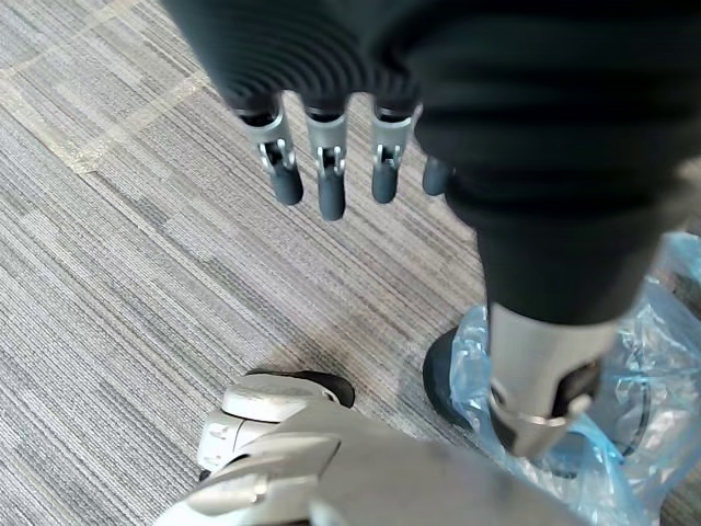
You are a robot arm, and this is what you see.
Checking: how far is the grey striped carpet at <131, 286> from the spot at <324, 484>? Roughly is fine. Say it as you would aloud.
Sixty centimetres
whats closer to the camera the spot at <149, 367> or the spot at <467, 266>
The spot at <149, 367>
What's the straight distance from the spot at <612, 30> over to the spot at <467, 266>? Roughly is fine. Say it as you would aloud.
Sixty-six centimetres
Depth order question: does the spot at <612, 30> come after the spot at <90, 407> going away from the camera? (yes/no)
No
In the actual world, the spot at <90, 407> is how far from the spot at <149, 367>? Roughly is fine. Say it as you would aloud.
Nine centimetres
